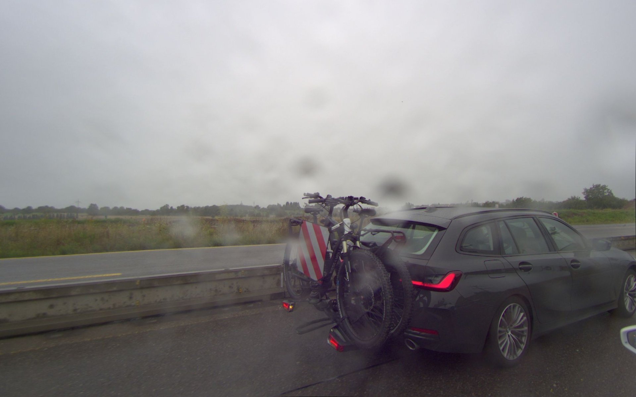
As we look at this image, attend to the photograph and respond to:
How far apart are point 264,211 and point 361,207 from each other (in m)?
1.59

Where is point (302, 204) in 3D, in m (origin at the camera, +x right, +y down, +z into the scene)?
(-1.14, 0.20, 21.26)

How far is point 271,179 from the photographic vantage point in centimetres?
240

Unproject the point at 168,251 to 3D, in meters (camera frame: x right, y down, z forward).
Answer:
(-4.50, 1.43, 9.64)

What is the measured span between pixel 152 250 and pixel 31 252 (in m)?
3.85

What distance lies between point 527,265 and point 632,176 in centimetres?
4066

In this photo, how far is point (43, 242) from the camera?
10686 millimetres

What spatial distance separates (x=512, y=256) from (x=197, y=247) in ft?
30.8

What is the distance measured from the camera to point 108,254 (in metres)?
8.88

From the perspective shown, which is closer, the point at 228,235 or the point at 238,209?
the point at 238,209

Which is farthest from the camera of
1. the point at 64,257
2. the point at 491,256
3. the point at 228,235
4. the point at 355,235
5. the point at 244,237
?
the point at 64,257

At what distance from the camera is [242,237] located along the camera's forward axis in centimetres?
233

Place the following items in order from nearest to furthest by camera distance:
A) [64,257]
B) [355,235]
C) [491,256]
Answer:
[355,235] → [491,256] → [64,257]

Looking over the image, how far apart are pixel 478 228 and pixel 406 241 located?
30.4 inches

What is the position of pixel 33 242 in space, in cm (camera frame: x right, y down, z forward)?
(-920, 130, 1045)

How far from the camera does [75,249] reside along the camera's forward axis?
10.4 m

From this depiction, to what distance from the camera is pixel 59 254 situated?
876 cm

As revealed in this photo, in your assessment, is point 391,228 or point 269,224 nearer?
point 269,224

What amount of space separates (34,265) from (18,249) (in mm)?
4166

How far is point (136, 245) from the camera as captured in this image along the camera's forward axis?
1118 centimetres

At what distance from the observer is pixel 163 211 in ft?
99.3

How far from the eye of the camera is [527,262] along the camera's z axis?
3221 mm

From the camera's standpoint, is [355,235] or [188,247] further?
[188,247]
